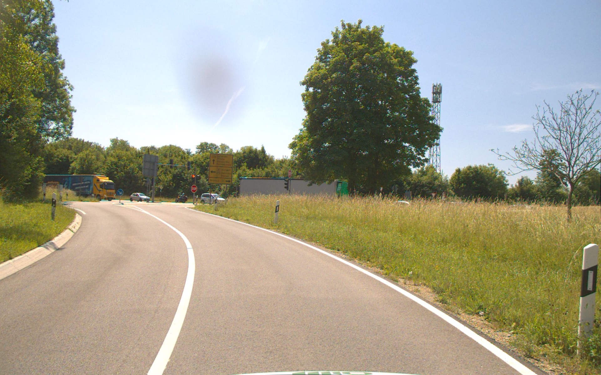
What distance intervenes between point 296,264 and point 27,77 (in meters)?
12.3

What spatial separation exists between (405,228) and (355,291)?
28.7 ft

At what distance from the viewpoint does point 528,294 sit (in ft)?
23.4

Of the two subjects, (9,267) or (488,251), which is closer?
(9,267)

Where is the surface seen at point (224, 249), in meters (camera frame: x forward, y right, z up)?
(12.24, -1.95, -1.51)

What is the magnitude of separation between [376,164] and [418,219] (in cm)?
2394

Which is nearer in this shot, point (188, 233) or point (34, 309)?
point (34, 309)

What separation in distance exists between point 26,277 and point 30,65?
1252 cm

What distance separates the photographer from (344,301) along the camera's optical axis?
6.84 metres

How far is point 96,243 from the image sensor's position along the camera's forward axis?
1347 cm

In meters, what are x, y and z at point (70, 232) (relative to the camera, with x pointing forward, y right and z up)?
(15.47, -7.19, -1.40)

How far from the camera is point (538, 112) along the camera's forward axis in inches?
723

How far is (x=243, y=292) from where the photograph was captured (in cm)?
734

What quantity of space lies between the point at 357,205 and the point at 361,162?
1396cm

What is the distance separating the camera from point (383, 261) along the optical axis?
1049cm

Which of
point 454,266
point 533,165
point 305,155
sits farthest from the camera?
point 305,155

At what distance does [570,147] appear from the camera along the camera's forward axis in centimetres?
1808

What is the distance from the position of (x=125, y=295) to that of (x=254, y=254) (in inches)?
172

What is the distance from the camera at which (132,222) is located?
21096 millimetres

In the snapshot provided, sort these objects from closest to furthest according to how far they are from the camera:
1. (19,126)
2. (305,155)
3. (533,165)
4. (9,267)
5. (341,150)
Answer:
(9,267) < (533,165) < (19,126) < (341,150) < (305,155)

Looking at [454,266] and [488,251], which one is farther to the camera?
[488,251]

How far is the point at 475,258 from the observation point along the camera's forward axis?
11294 millimetres

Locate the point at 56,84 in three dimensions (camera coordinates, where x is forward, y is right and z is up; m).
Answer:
(42.04, -20.68, 7.96)
